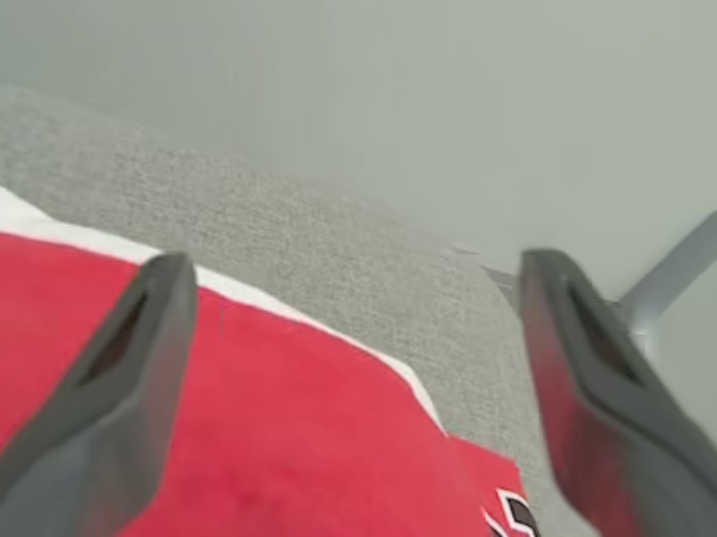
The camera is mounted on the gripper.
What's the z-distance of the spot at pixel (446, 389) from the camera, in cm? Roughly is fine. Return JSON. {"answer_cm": 30}
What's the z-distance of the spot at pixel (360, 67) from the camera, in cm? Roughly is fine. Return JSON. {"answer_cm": 64}
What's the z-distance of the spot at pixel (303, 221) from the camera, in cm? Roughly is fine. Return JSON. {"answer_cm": 34}
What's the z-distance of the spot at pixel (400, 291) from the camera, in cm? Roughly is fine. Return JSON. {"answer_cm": 33}
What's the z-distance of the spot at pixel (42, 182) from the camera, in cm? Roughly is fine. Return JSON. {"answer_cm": 27}
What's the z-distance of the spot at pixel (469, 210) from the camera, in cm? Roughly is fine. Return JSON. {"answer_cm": 77}
